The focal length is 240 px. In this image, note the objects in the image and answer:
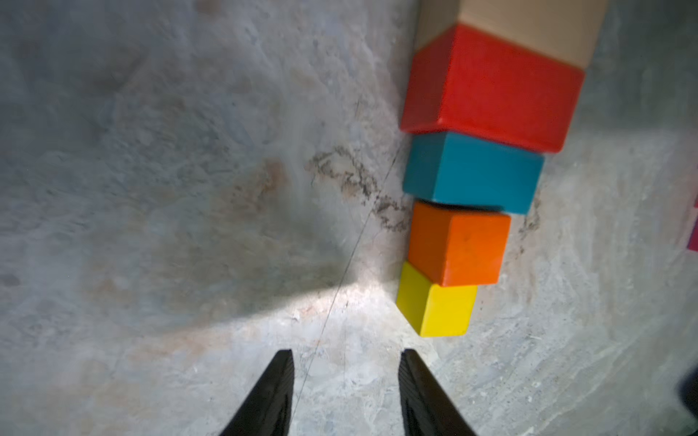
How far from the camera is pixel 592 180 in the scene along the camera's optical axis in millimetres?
145

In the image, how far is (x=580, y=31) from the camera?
87 mm

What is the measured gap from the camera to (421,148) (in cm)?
10.3

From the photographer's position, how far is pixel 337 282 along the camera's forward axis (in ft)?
0.39

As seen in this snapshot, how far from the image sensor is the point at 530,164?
10.2 centimetres

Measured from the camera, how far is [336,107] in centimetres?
10.1

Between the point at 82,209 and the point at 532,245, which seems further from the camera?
the point at 532,245

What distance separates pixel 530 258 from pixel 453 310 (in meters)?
0.07

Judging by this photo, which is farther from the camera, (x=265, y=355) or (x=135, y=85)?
(x=265, y=355)

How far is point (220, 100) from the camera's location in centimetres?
9.1

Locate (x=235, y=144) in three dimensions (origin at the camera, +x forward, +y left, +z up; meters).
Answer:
(0.096, 0.043, 0.028)

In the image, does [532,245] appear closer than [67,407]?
No

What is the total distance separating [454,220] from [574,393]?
0.21 meters

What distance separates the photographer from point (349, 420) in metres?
0.14

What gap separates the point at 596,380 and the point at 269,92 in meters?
0.30

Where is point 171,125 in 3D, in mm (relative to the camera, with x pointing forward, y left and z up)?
(89, 63, 33)

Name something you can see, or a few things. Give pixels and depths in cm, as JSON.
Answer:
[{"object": "yellow block", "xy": [437, 305], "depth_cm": 10.9}]

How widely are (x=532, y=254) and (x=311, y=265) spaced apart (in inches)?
5.23
